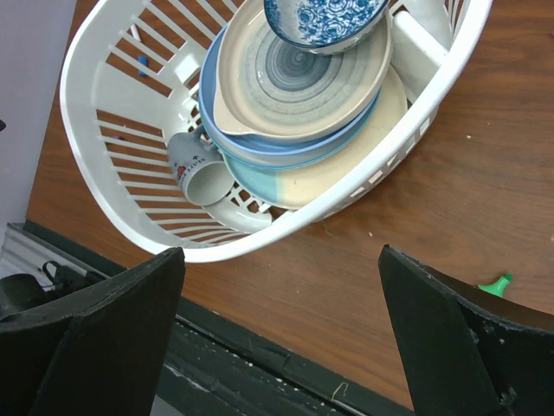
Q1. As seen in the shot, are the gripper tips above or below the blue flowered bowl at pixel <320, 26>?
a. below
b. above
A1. a.

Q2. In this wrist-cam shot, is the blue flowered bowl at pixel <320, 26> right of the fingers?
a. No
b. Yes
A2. b.

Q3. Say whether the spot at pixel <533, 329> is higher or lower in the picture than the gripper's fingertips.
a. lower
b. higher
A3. a.

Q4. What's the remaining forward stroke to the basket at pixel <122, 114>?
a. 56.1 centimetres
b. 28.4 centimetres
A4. b.

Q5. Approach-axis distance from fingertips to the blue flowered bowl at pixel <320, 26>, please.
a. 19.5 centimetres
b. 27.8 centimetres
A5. b.

